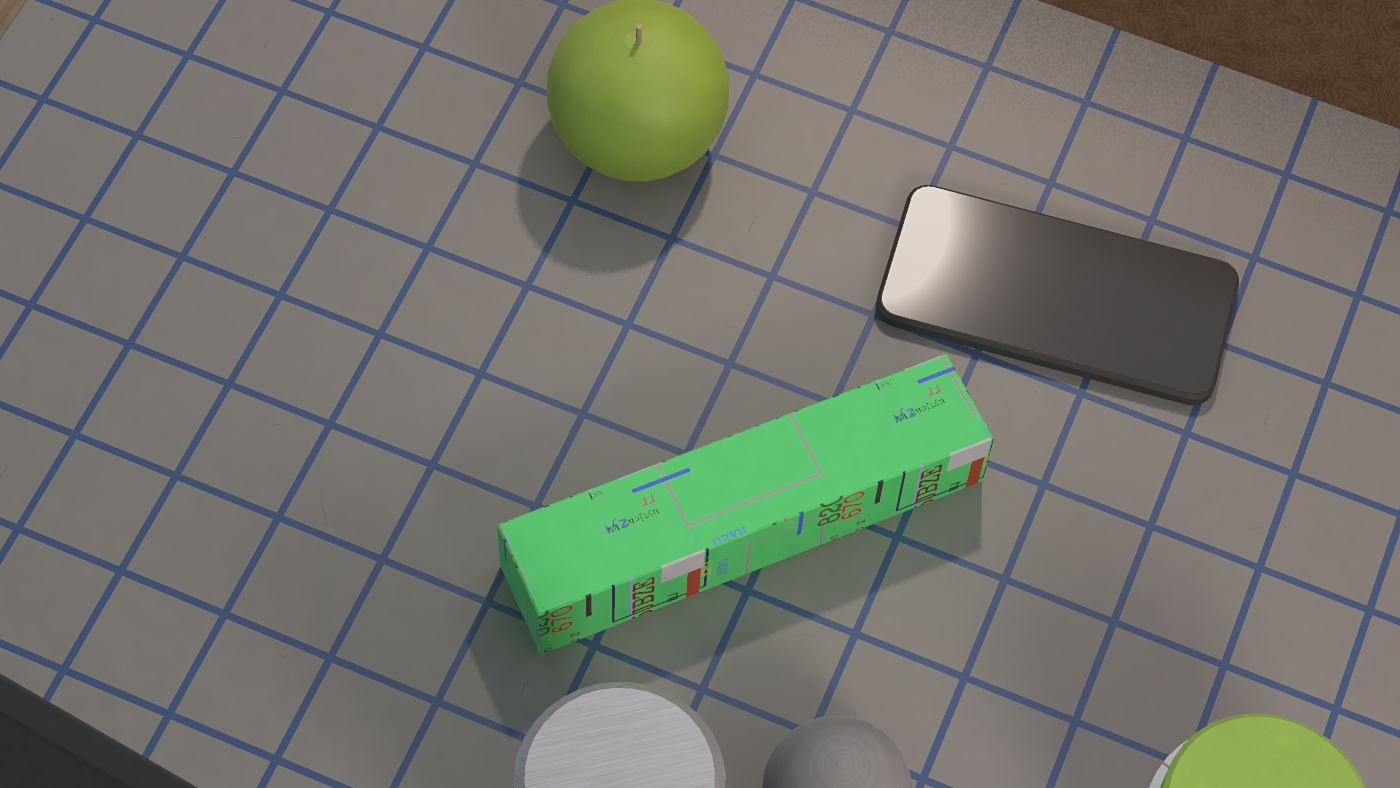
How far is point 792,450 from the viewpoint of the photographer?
111.8cm

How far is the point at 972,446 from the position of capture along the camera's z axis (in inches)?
44.17

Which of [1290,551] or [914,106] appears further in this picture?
[914,106]

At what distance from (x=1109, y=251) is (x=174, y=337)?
397 mm

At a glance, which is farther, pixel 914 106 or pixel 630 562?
pixel 914 106

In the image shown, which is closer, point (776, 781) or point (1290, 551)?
point (776, 781)

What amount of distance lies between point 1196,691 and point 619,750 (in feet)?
0.863

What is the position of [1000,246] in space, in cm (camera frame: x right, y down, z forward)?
(12.8, -6.3, 120.2)

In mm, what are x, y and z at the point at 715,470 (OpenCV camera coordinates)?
(6, 30, 1113)

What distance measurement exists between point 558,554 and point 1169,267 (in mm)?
300

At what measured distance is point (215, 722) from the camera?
1.097 metres

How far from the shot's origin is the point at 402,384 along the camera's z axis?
1171mm

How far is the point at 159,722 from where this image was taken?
109.7cm

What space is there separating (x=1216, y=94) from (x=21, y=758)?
0.775m

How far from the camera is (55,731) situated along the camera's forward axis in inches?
23.11

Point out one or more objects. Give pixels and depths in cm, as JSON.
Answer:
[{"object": "box", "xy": [743, 502], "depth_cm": 110.6}]

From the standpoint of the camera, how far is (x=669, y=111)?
3.830ft

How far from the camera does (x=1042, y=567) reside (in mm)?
1140
